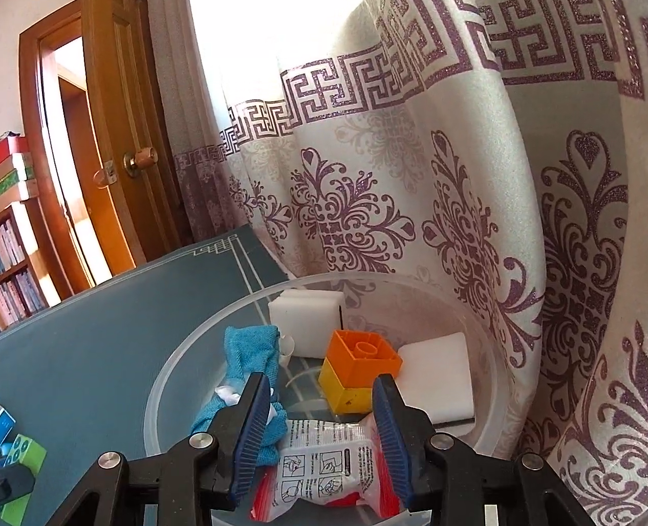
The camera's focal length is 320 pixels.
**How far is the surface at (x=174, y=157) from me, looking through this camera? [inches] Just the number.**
34.4

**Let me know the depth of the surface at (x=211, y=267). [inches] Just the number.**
17.5

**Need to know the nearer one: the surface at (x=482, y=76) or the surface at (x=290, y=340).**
surface at (x=482, y=76)

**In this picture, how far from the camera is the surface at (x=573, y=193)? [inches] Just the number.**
3.7

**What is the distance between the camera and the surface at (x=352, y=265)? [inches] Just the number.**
10.7

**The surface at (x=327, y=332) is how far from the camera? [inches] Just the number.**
8.3

